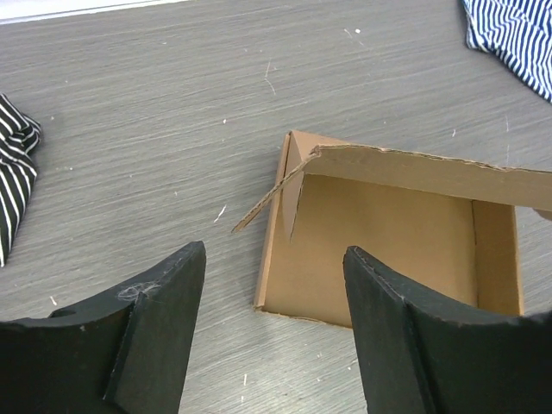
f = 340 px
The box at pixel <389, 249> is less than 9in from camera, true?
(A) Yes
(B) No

B

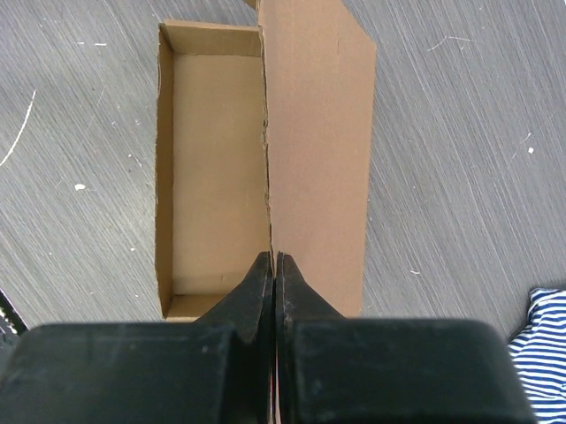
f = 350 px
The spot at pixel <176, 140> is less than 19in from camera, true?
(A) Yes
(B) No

A

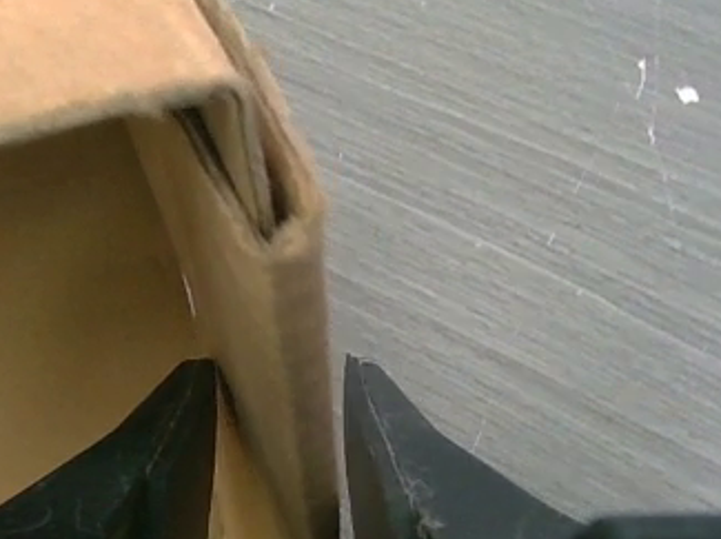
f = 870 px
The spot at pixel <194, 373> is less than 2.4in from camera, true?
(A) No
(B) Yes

A

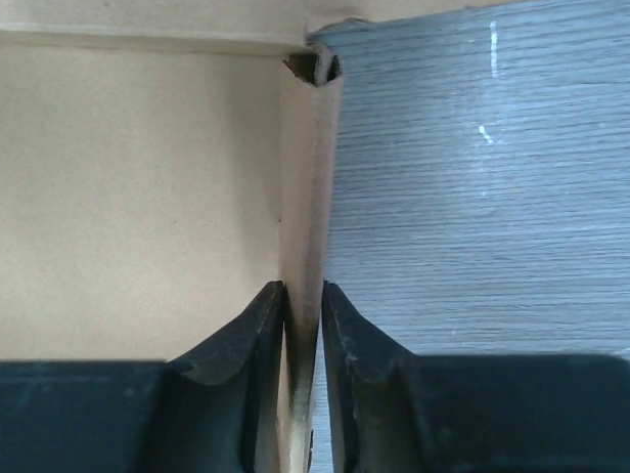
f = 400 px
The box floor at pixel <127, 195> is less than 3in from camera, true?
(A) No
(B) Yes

A

